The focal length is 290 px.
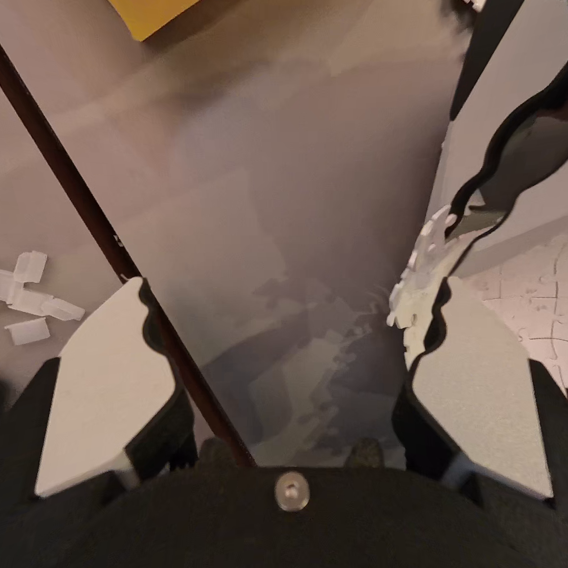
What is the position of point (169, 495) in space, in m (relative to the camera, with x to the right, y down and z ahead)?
(-0.019, 0.035, 0.049)

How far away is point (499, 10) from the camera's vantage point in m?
0.10

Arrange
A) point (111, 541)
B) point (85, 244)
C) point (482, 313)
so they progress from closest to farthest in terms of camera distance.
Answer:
1. point (111, 541)
2. point (482, 313)
3. point (85, 244)

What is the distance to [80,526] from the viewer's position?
0.05 m

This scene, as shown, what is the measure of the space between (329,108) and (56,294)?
0.598 ft

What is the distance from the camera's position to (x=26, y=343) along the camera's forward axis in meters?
0.16

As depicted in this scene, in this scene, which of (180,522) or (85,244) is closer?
(180,522)

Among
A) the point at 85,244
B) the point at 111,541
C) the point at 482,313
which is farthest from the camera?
the point at 85,244

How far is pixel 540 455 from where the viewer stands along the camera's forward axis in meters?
0.06

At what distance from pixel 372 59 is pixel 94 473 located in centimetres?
21.8

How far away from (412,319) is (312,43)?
0.526 feet

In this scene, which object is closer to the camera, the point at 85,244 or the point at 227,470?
the point at 227,470

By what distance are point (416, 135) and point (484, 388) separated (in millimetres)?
159

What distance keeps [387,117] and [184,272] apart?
0.484 feet

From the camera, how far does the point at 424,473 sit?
6.5cm

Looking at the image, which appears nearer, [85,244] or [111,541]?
[111,541]

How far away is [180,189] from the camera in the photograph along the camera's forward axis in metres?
0.16

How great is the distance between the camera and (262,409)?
0.17 meters

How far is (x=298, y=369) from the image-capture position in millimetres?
171

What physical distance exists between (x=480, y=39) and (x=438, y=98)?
0.07 meters

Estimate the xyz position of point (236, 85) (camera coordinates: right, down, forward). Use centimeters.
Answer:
(-2.5, -10.6, 15.9)

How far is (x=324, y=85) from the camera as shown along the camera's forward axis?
0.541 feet

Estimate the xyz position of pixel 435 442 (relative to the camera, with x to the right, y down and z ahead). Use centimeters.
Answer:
(3.3, 3.4, 6.0)
